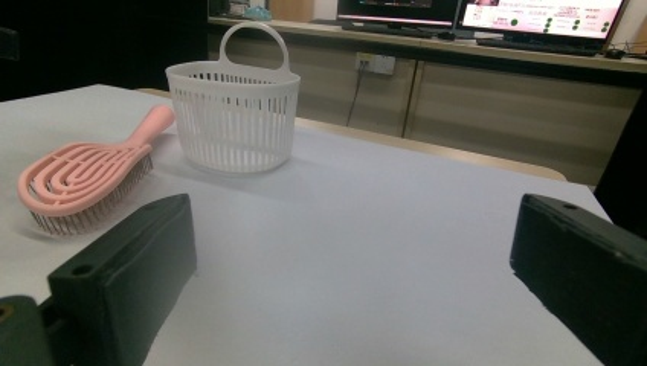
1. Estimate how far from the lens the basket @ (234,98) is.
about 29.8 cm
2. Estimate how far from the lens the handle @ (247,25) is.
about 35.4 cm
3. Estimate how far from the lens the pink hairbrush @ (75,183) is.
about 24.8 cm
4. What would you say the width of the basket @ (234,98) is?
about 12.5 cm
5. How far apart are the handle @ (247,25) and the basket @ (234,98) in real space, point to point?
about 10.9 cm
